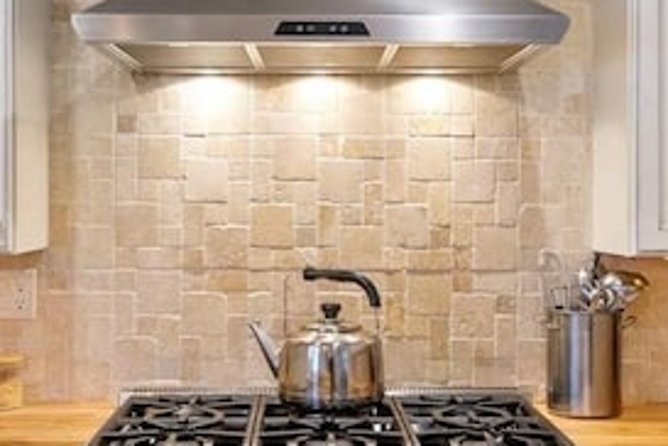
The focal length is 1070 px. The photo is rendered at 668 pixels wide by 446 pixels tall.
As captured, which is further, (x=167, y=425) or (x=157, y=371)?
(x=157, y=371)

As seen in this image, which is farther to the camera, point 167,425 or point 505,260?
point 505,260

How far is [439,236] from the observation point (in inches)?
101

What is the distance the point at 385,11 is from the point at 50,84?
0.91 m

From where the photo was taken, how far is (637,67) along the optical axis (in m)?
2.28

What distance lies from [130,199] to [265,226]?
327mm

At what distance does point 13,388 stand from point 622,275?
4.70ft

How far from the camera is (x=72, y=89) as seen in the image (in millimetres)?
2518

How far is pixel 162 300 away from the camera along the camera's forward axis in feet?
8.35

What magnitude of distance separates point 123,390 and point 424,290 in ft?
2.47

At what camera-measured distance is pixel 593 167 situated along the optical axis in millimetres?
2545

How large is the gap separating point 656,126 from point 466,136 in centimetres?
46

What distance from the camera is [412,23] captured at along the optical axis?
78.3 inches

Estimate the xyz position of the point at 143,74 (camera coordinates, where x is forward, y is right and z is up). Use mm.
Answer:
(2513, -452, 351)

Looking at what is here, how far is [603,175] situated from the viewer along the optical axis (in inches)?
96.8

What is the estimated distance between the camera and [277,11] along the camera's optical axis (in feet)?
6.63

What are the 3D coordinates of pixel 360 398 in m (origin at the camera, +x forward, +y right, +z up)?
(2.28, 0.06, -0.37)

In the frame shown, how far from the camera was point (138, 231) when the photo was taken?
254cm

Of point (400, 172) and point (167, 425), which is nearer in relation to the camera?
point (167, 425)

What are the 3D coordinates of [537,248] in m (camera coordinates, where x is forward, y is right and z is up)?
(2.56, 0.49, -0.06)

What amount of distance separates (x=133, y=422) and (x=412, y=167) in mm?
882
